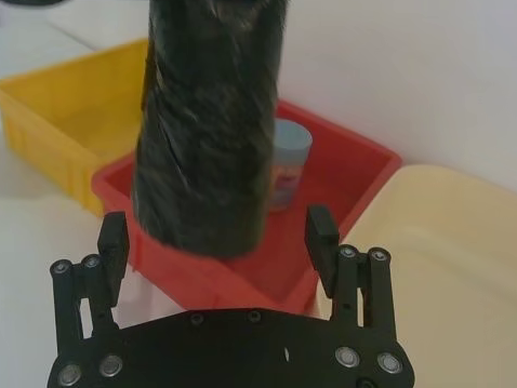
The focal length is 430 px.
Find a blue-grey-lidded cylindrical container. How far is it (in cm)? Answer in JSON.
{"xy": [292, 136], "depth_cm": 38.5}
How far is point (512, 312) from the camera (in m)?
0.350
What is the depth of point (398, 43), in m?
0.391
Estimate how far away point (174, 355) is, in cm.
10.4
